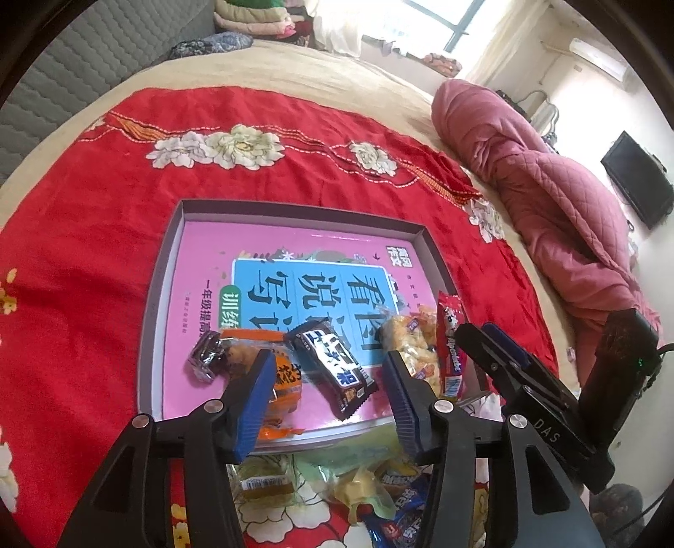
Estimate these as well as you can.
Operator: I want to know how far the orange pack at pixel x=282, y=382 is from the camera. Use inches. Digits only.
Robot: 6.4
Operator: Depth reading at the surface at x=238, y=200? Use inches. Digits only.
Robot: 9.5
Operator: Pick the nearer of the small dark candy at pixel x=207, y=356 and the black bar at pixel x=333, y=371.
Robot: small dark candy
Operator: Along the viewing direction, how far away is the grey shallow box at pixel x=169, y=261? Use inches. Digits only.
Robot: 8.0
Operator: The green-yellow pack at pixel x=362, y=481 — depth? Use inches. Digits only.
Robot: 5.8
